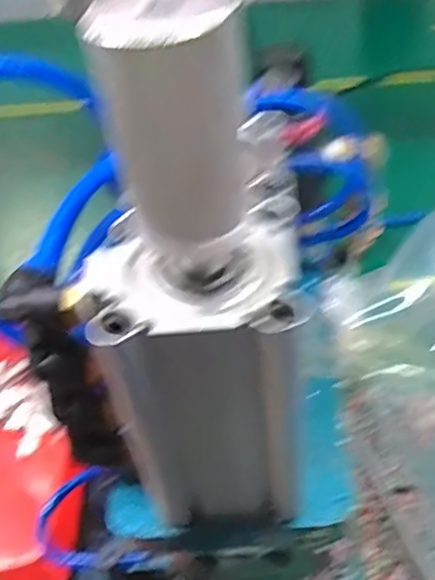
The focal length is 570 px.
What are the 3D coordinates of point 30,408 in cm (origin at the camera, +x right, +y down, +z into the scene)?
(-13.9, 8.8, 44.8)

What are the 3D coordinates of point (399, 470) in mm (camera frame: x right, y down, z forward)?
(123, 120, 381)

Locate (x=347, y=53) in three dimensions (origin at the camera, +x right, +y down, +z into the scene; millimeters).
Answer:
(267, -486, 1139)

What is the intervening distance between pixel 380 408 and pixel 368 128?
55.2 centimetres

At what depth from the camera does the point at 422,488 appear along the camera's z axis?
37.5 cm

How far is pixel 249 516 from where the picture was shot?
20.8 cm

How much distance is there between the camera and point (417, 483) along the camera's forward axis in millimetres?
377

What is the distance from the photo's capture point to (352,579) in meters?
0.32

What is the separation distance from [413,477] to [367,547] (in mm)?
63

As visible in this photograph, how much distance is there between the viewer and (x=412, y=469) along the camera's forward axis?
38.4cm

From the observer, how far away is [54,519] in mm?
406

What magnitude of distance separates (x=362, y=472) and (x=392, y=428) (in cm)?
4.5

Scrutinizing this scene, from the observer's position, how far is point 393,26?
1504 millimetres

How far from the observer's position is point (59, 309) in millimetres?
162

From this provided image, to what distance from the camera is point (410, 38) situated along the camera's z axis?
1560 mm
